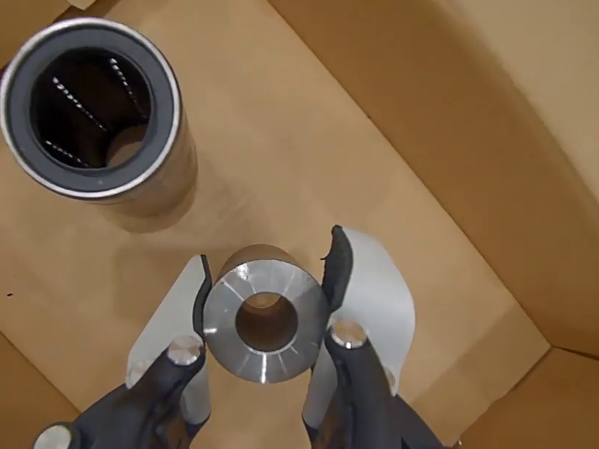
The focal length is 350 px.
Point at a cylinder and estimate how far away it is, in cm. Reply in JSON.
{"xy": [92, 119], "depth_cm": 13.1}
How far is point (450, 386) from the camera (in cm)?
17.5
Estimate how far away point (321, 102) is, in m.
0.161
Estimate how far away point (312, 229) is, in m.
0.166
